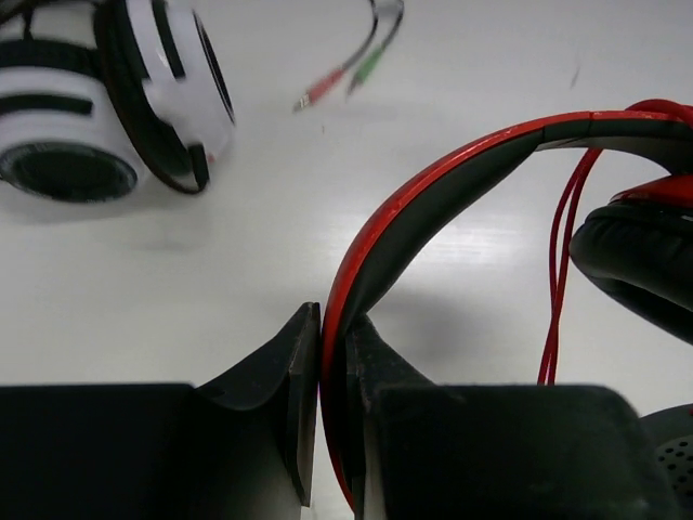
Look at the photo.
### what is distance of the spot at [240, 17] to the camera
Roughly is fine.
approx. 13 in

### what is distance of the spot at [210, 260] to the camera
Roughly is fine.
approx. 11 in

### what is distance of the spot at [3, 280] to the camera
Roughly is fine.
approx. 11 in

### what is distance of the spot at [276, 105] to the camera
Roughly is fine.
approx. 12 in

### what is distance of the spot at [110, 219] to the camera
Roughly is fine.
approx. 11 in

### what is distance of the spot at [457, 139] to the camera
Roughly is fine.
approx. 13 in

